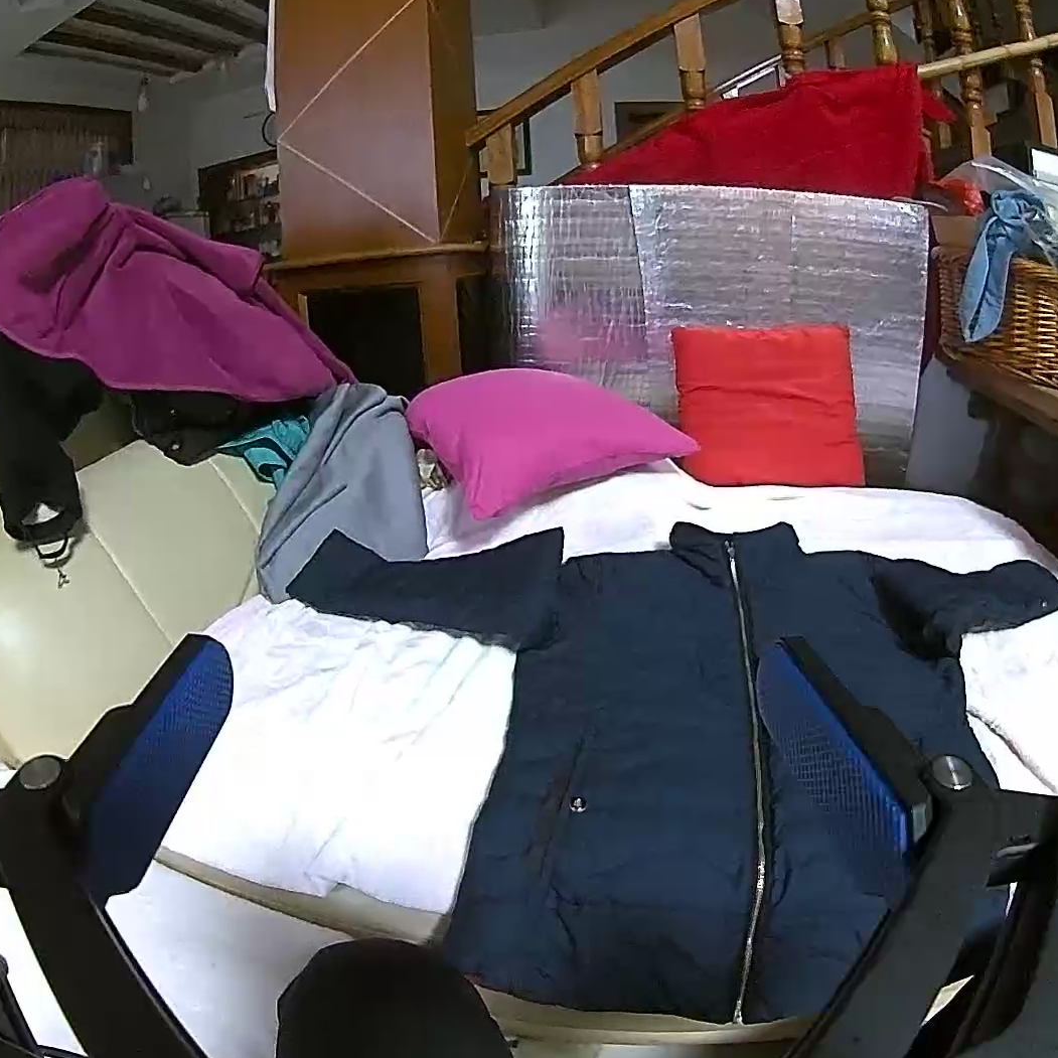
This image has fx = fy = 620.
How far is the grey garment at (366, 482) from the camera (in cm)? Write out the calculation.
Physical span ≈ 24.3 cm
Edge pixels: (272, 499), (418, 474)
Span in pixels = sqrt((418 - 272)^2 + (499 - 474)^2) = 148 px
Depth = focal length * physical span / span in pixels = 620 * 24.3 / 148 = 101.8 cm
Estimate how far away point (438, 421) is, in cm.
102.2
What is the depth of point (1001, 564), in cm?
67.6
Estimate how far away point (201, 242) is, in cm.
89.7
